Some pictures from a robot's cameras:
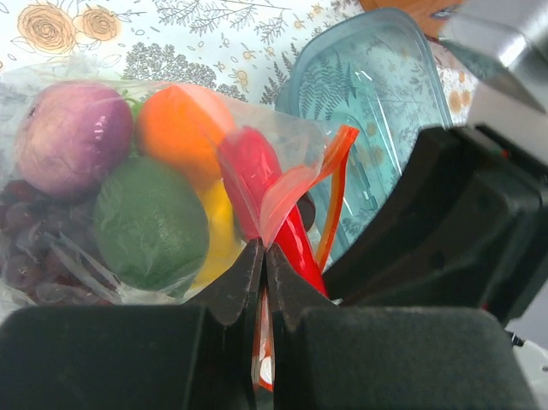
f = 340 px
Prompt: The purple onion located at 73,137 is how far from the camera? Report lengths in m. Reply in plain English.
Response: The distance from the camera to the purple onion located at 73,137 comes out to 0.203 metres.

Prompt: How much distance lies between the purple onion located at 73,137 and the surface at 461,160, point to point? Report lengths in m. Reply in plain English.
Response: A string stretched from the purple onion located at 73,137 to the surface at 461,160 would measure 0.216 metres.

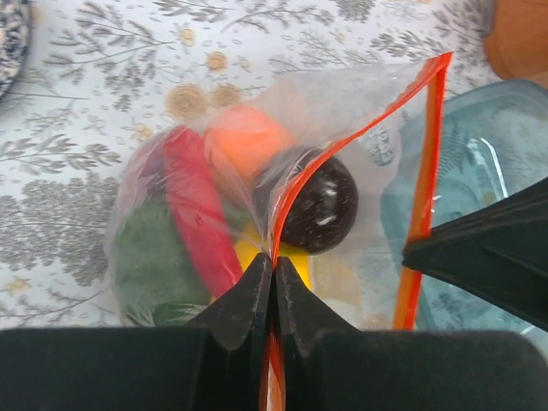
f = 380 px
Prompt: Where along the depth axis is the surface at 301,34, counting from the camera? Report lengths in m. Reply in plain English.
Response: Relative to the camera, the surface at 301,34 sits at a depth of 0.420 metres.

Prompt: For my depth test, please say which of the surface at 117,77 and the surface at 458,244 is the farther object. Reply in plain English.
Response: Given the surface at 117,77 and the surface at 458,244, the farther one from the lens is the surface at 117,77.

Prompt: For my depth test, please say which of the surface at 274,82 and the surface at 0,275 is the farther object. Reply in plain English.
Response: Of the surface at 274,82 and the surface at 0,275, the more distant from the viewpoint is the surface at 274,82.

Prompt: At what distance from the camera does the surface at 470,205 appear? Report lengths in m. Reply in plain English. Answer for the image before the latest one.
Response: The camera is separated from the surface at 470,205 by 0.136 metres.

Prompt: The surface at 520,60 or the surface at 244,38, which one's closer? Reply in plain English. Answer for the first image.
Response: Comparing the surface at 244,38 and the surface at 520,60, the smaller distance from the camera belongs to the surface at 520,60.

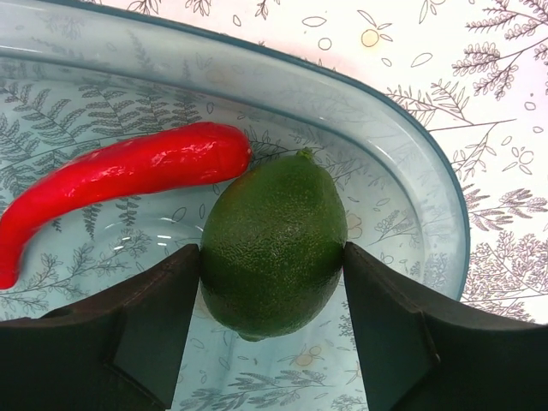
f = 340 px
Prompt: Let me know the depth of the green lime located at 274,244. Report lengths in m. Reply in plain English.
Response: The distance between the lens and the green lime located at 274,244 is 0.126 metres.

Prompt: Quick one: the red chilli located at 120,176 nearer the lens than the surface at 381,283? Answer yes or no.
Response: No.

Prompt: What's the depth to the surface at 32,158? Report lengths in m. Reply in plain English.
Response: The distance from the camera to the surface at 32,158 comes out to 0.171 metres.

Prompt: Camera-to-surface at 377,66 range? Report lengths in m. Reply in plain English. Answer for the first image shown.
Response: The camera sees the surface at 377,66 at a depth of 0.483 metres.

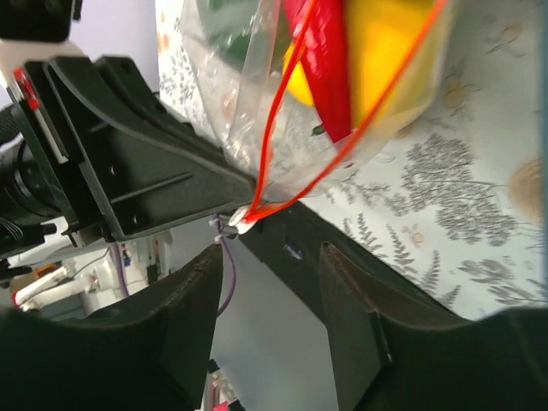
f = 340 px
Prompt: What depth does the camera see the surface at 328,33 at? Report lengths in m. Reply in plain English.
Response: The camera depth at the surface at 328,33 is 0.141 metres.

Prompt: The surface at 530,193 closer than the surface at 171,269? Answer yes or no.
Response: Yes.

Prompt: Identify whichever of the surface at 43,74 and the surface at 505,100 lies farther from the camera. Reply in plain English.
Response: Given the surface at 43,74 and the surface at 505,100, the farther one from the lens is the surface at 505,100.

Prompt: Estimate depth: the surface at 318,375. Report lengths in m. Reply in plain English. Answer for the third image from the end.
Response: The surface at 318,375 is at a depth of 0.033 metres.

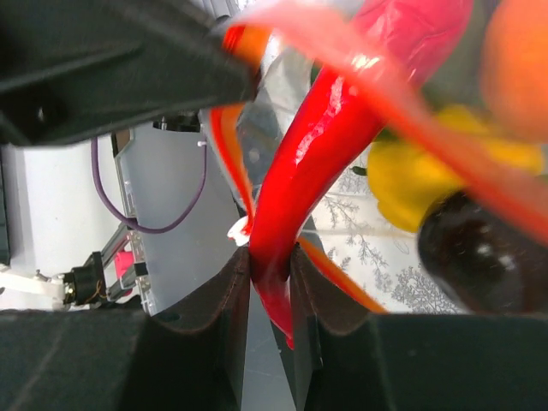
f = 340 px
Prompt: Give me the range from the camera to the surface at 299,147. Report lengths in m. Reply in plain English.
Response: The z-distance from the camera to the surface at 299,147 is 0.105 metres.

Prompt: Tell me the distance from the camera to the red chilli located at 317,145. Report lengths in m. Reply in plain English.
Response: From where the picture was taken, the red chilli located at 317,145 is about 0.102 metres away.

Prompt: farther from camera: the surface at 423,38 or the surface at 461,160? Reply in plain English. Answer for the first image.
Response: Between the surface at 423,38 and the surface at 461,160, the greater distance from the camera belongs to the surface at 423,38.

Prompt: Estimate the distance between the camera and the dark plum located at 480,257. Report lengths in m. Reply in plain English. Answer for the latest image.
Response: The camera sees the dark plum located at 480,257 at a depth of 0.129 metres.

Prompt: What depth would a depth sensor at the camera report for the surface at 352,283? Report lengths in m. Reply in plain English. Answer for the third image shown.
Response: The distance from the camera to the surface at 352,283 is 0.133 metres.

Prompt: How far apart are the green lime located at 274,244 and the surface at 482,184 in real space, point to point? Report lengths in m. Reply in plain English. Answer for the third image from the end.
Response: The distance separating the green lime located at 274,244 and the surface at 482,184 is roughly 0.143 metres.

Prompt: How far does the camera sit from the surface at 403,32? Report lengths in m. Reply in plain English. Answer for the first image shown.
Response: Looking through the camera, the surface at 403,32 is about 0.403 metres away.

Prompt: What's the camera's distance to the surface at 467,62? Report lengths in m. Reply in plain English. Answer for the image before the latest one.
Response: Relative to the camera, the surface at 467,62 sits at a depth of 0.200 metres.

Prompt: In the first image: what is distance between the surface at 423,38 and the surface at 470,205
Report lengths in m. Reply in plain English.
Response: The 3D distance between the surface at 423,38 and the surface at 470,205 comes to 0.365 metres.

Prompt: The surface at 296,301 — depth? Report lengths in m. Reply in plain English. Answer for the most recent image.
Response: The surface at 296,301 sits 0.105 metres from the camera.

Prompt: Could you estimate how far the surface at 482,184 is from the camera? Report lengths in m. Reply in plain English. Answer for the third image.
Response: The estimated depth of the surface at 482,184 from the camera is 0.196 metres.

